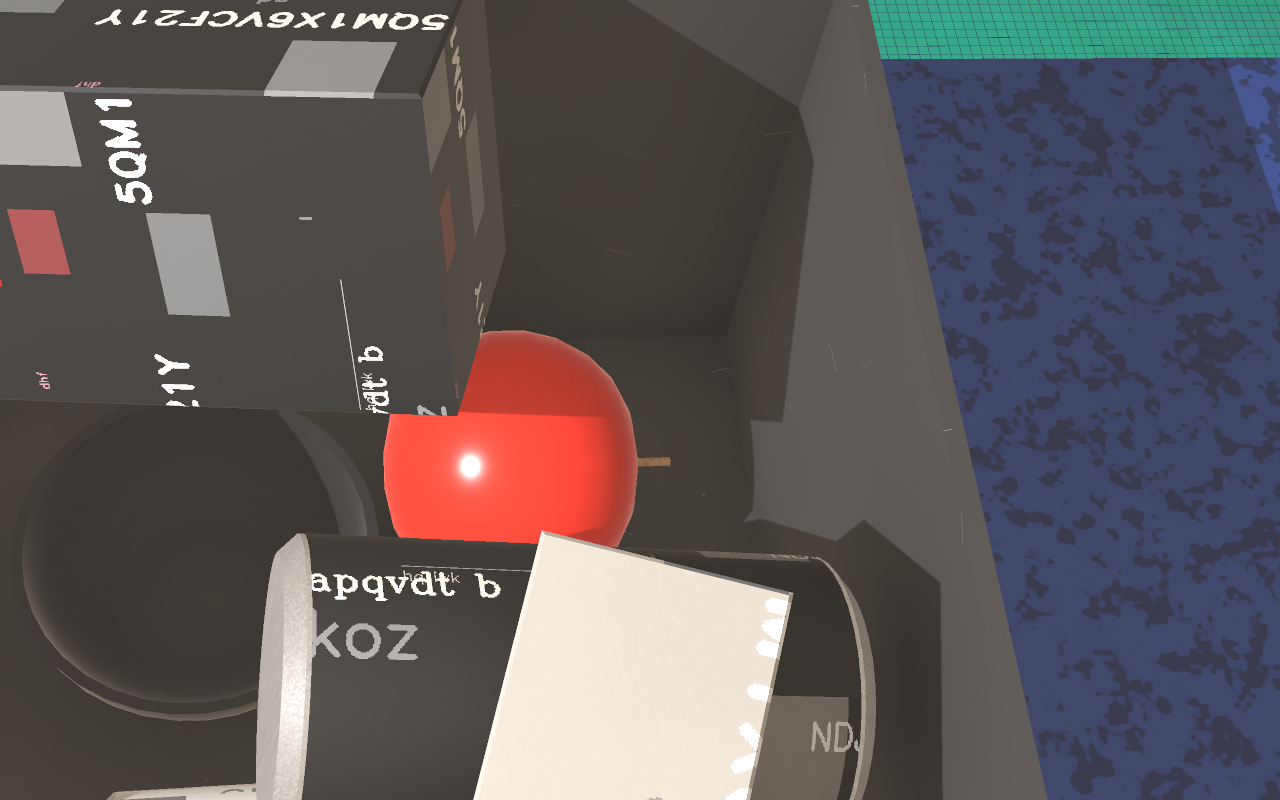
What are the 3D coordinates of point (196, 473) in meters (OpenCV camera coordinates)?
(-0.128, 0.021, 0.515)

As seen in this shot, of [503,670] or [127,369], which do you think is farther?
[127,369]

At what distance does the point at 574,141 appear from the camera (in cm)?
48.4

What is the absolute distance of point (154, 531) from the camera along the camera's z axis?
513mm

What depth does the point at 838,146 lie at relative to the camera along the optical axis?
445 millimetres

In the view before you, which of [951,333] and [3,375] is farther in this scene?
[951,333]

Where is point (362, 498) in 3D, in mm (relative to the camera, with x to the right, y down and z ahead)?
(-76, 27, 490)

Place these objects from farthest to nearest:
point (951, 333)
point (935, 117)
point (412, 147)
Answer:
point (935, 117)
point (951, 333)
point (412, 147)

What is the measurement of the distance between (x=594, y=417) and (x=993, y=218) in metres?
0.211

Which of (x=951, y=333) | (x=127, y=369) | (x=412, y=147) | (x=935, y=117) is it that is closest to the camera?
(x=412, y=147)

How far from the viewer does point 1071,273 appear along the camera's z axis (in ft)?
2.018

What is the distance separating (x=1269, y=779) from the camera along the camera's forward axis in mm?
528

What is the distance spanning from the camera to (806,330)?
0.480 m

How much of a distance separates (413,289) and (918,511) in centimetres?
12.0

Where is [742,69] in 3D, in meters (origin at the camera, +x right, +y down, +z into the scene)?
(0.027, -0.086, 0.466)

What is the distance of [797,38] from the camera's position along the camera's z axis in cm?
45.7

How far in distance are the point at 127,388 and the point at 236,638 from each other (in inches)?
5.18

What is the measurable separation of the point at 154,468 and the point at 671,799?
24.5 centimetres

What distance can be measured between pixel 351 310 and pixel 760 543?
8.01 inches

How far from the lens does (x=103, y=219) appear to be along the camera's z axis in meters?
0.363

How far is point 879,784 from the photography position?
1.391 ft

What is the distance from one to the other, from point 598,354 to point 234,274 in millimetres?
214
